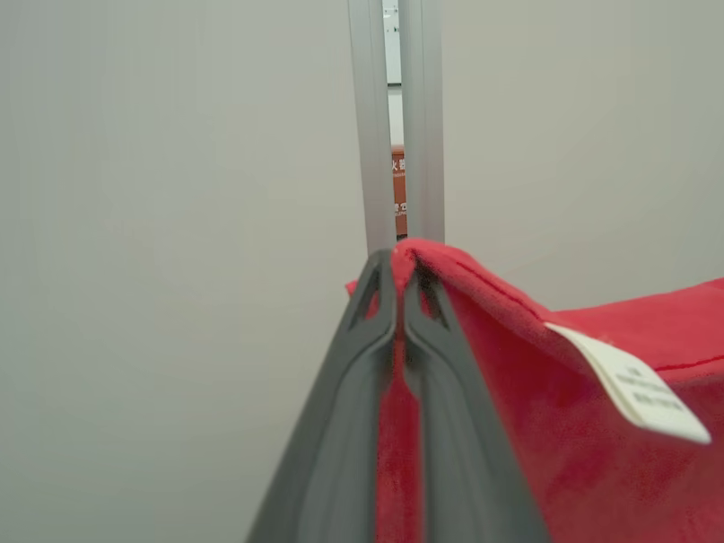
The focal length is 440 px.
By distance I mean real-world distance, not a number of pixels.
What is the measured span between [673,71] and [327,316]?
450 mm

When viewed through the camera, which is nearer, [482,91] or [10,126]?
[10,126]

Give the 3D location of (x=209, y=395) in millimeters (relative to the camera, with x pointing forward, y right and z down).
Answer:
(436, -146, 118)

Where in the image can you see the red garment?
[706, 398]

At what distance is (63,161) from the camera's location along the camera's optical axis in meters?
0.339

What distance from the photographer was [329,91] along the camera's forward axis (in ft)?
1.204

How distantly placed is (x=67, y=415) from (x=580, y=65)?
1.931ft

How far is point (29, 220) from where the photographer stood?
348mm

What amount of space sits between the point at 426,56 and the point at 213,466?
451 millimetres

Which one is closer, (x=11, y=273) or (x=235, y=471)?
(x=11, y=273)

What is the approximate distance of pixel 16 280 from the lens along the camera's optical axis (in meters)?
0.362

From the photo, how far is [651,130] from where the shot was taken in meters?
0.448

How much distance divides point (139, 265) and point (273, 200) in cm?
12.5

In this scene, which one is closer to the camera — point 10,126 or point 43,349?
point 10,126

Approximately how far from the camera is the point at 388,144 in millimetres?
394

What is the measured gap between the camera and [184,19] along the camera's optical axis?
12.75 inches

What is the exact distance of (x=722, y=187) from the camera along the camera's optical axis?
19.42 inches

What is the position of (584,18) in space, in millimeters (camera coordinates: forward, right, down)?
(393, 217, -247)
